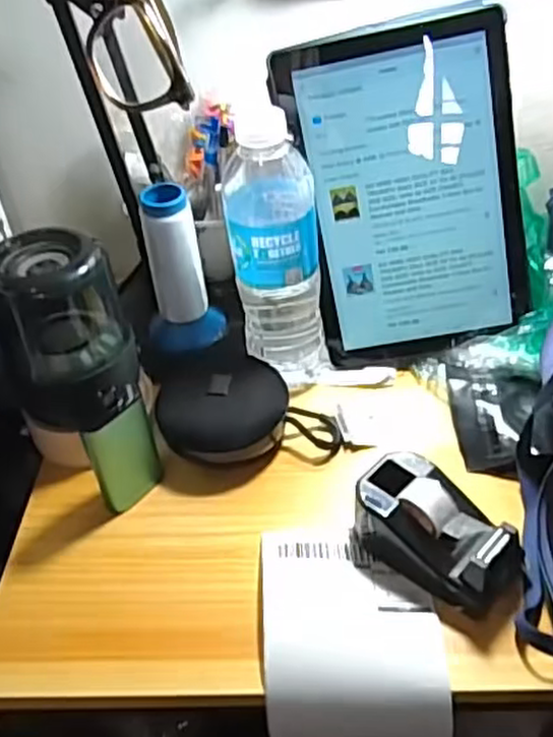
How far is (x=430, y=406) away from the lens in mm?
544

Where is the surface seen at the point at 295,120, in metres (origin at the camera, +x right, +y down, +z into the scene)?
(0.013, -0.175, 0.507)

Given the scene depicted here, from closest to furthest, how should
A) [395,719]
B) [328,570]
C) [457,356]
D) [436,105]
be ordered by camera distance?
[395,719] < [328,570] < [436,105] < [457,356]

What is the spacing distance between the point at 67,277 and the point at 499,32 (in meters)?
0.322

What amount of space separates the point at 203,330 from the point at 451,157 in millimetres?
229

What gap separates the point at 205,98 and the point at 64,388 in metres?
0.252

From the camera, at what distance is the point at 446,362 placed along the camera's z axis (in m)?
0.560

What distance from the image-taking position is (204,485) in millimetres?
511

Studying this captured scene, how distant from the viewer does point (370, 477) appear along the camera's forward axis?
446 millimetres

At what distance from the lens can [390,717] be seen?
0.392 m

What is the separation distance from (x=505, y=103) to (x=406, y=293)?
0.491 ft

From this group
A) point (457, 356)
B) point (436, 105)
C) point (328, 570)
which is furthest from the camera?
point (457, 356)

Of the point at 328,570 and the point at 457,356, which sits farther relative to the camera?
the point at 457,356

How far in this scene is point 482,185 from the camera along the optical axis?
1.667 feet

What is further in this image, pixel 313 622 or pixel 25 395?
pixel 25 395

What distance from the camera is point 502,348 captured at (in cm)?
54.1

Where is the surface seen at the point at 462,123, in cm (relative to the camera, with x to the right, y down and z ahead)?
(12.8, -16.9, 49.3)

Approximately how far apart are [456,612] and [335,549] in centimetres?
8.1

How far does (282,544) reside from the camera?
45.5 cm

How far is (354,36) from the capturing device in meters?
0.481

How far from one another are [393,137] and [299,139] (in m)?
0.067

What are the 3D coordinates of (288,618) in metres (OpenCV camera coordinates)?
(0.007, 0.142, 0.413)
